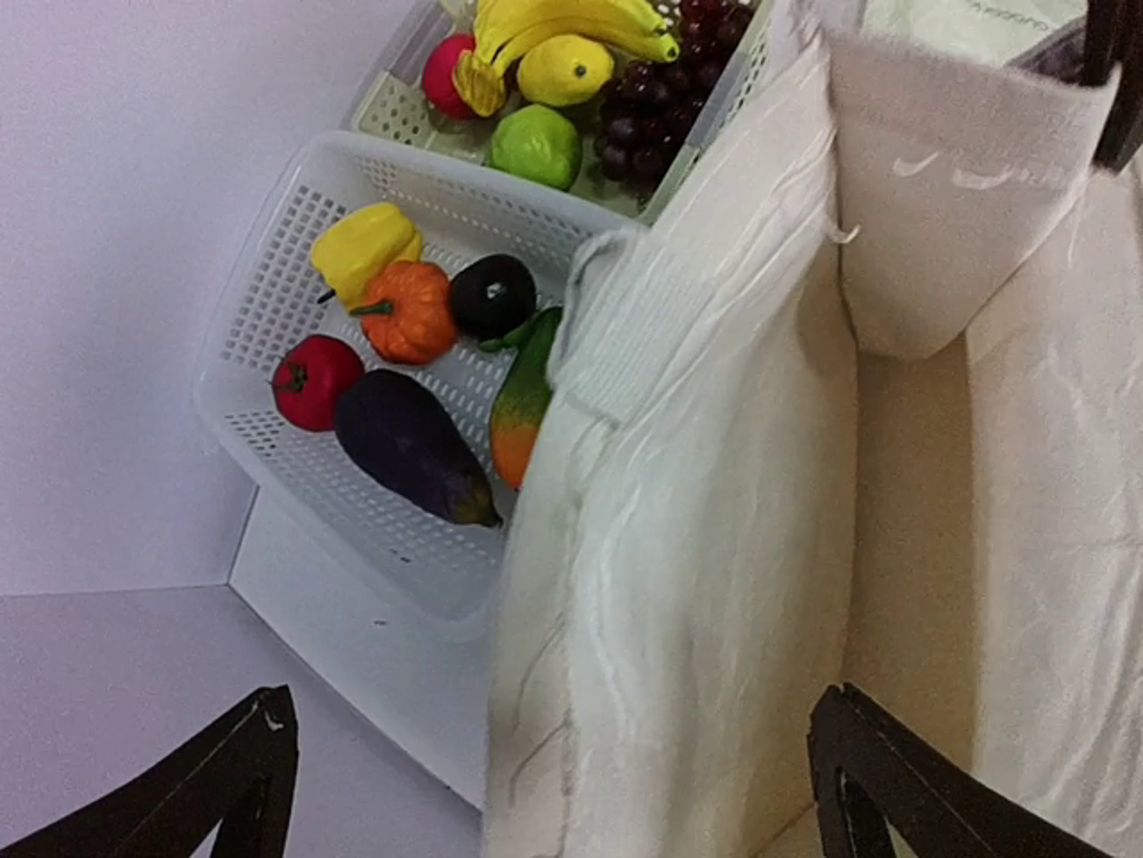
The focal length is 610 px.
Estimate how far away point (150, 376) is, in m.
0.43
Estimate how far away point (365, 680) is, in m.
0.48
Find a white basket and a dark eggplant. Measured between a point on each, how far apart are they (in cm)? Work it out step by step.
White basket: at (431, 567), depth ≈ 38.7 cm
Dark eggplant: at (493, 290), depth ≈ 40.3 cm
Gap in the image plane ≈ 18.8 cm
Depth gap = 40.3 - 38.7 = 1.6 cm
Total distance = sqrt(gap in the image plane^2 + depth gap^2) = sqrt(18.8^2 + 1.6^2) = 18.9 cm
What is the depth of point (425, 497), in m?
0.40
